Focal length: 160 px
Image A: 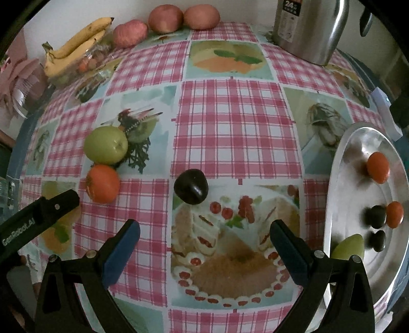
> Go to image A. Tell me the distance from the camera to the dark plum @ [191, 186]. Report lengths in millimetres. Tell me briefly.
Looks like 112 millimeters.
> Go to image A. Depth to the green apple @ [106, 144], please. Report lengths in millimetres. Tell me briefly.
121 millimeters.
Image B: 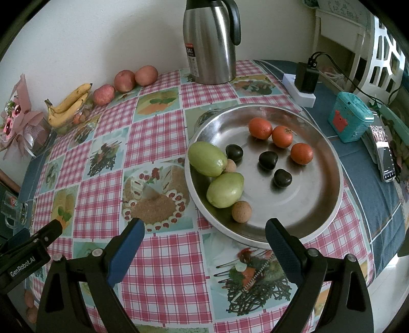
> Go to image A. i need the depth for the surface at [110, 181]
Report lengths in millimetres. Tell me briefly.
The depth is 120 millimeters.
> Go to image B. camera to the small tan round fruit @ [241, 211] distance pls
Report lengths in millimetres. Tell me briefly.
I'd say 178 millimeters.
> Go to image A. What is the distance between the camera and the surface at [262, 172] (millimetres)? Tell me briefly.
The camera is 132 millimeters from the surface at [262, 172].
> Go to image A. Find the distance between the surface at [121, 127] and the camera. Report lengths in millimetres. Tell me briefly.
160 millimeters or so.
